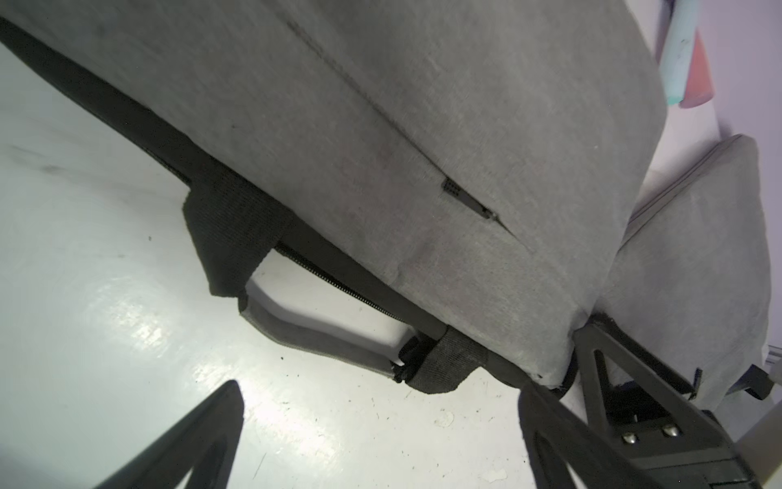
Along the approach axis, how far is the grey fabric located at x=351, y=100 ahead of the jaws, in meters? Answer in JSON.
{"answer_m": 0.082}
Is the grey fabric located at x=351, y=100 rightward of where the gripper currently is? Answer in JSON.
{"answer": false}
